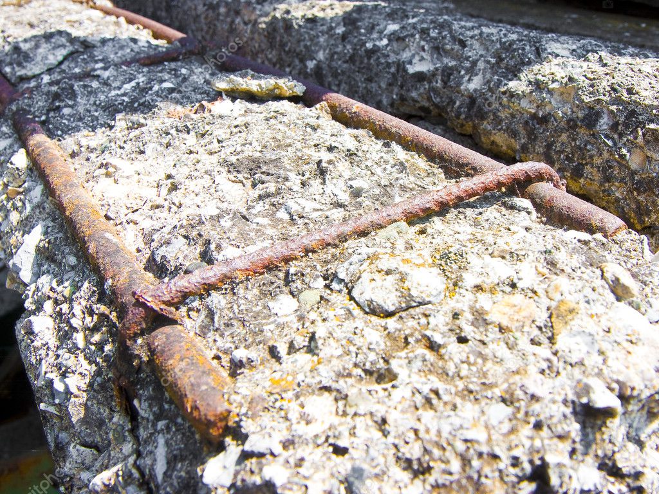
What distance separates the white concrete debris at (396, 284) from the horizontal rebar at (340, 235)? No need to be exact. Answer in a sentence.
The straight-line distance between the white concrete debris at (396, 284) and the horizontal rebar at (340, 235) is 4 centimetres.
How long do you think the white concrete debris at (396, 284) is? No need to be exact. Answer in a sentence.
The overall length of the white concrete debris at (396, 284) works out to 4 centimetres.
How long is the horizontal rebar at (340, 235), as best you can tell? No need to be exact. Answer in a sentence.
The longest measurement of the horizontal rebar at (340, 235) is around 17 centimetres.
